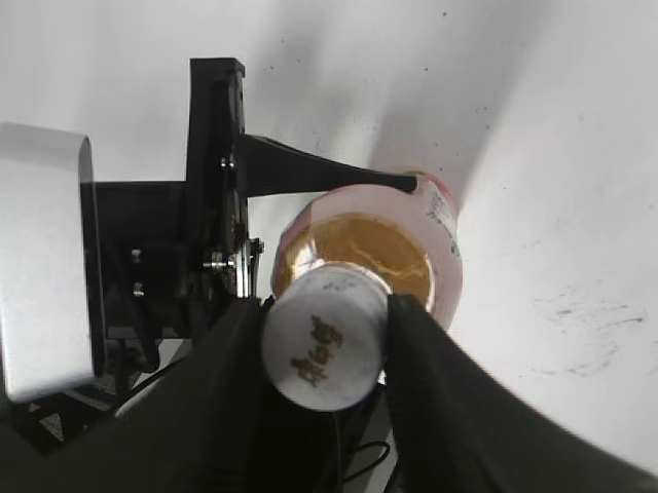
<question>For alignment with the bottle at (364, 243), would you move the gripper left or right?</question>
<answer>Right</answer>
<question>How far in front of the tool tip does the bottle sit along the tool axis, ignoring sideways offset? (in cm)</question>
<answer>Approx. 3.4 cm</answer>
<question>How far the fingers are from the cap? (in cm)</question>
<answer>Approx. 1.2 cm</answer>
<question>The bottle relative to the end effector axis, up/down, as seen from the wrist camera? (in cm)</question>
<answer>Up by 0.7 cm</answer>
